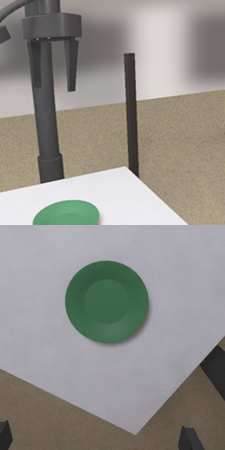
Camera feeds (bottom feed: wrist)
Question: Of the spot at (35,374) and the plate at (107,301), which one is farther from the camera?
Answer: the spot at (35,374)

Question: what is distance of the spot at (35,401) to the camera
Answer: 1370 mm

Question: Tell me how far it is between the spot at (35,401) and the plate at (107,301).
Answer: 1164 mm

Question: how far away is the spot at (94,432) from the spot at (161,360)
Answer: 1184 mm

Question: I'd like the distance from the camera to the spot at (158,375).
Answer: 478 mm

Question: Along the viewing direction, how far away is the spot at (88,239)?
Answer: 376 mm

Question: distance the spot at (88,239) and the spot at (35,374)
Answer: 299 mm

